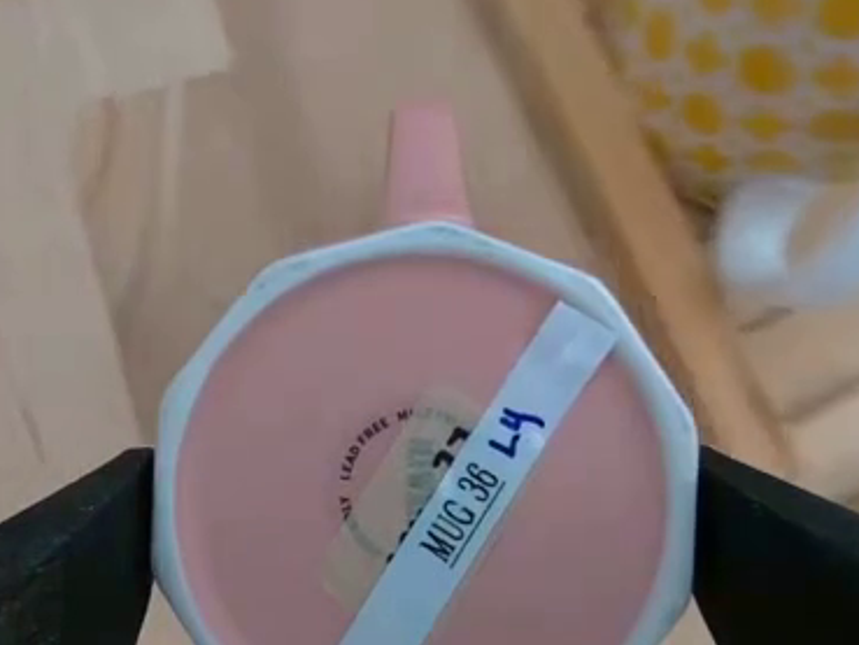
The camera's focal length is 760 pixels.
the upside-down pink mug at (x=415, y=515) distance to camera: 10 cm.
